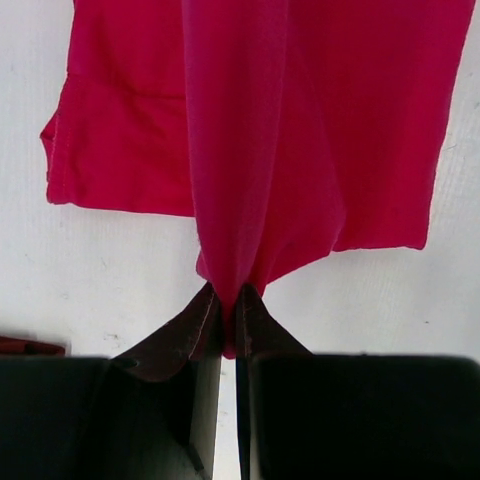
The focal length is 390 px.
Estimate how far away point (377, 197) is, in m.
0.242
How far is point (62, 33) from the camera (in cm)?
23.4
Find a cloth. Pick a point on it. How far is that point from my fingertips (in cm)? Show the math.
Where the fingertips would meet: pixel (231, 290), depth ≈ 14.9 cm
Cloth: pixel (251, 102), depth ≈ 13.0 cm
Ahead = object depth − fingertip depth = 13.0 − 14.9 = -1.9 cm
Right of the fingertips ≈ 0.7 cm
Down from the fingertips ≈ -6.5 cm
Total distance = √(ahead² + right² + down²) = √((-1.9)² + 0.7² + (-6.5)²) = 6.8 cm
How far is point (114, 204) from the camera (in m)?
0.260
